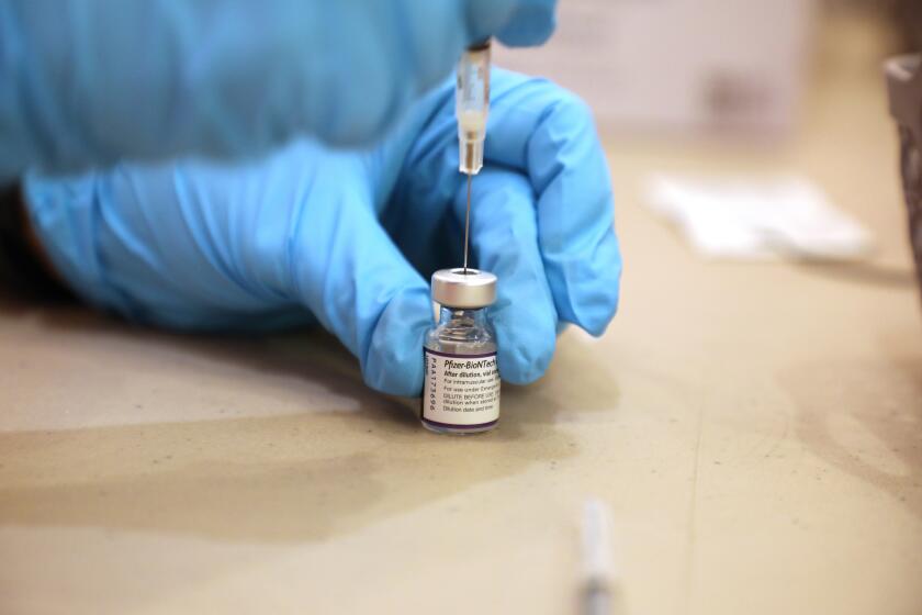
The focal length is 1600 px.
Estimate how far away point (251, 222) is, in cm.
36.3
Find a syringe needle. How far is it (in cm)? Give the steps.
Pixel: (468, 222)
Opposite edges: (465, 274), (470, 174)
Apparent size = √((470 − 465)² + (274 − 174)²) = 100 px
Actual size ≈ 2.1 cm
Distance = focal length × actual size ÷ apparent size = 1600 × 2.1 ÷ 100 = 33.6 cm
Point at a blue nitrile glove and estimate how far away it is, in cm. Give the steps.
Pixel: (358, 233)
Opposite edges: (46, 246), (608, 224)
Apparent size = √((608 − 46)² + (246 − 224)²) = 562 px
Actual size ≈ 12.9 cm
Distance = focal length × actual size ÷ apparent size = 1600 × 12.9 ÷ 562 = 36.7 cm
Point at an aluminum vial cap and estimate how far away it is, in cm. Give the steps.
Pixel: (463, 288)
Opposite edges: (433, 287), (495, 289)
Apparent size = √((495 − 433)² + (289 − 287)²) = 62 px
Actual size ≈ 1.3 cm
Distance = focal length × actual size ÷ apparent size = 1600 × 1.3 ÷ 62 = 33.5 cm
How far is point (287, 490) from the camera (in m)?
0.316
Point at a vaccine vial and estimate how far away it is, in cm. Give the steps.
Pixel: (461, 356)
Opposite edges: (459, 433), (463, 270)
Apparent size = √((463 − 459)² + (433 − 270)²) = 163 px
Actual size ≈ 3.4 cm
Distance = focal length × actual size ÷ apparent size = 1600 × 3.4 ÷ 163 = 33.4 cm
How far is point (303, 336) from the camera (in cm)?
40.7
